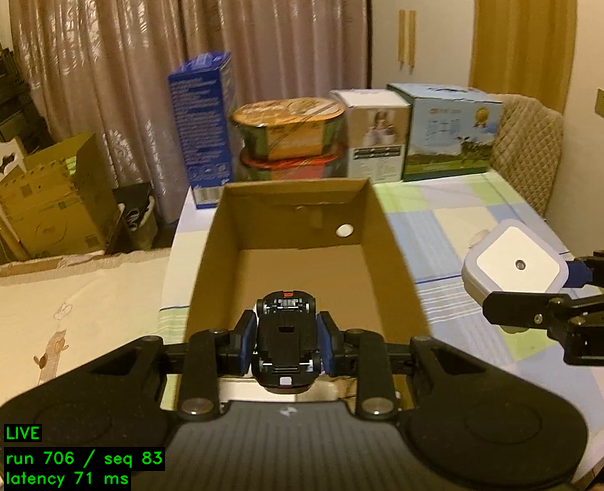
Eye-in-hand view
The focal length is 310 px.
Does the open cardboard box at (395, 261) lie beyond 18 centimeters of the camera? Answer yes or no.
Yes
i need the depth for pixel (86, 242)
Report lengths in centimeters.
Somewhere near 95 centimeters.
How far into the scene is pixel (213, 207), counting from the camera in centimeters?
Roughly 60 centimeters.
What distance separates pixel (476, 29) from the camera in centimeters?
Around 57 centimeters.
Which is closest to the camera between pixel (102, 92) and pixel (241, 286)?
Pixel (241, 286) is nearer.
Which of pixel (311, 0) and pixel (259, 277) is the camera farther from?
Pixel (311, 0), I'd say.
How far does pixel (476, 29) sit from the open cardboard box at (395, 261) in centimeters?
roughly 73 centimeters
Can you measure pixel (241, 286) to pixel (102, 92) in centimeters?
Close to 144 centimeters.
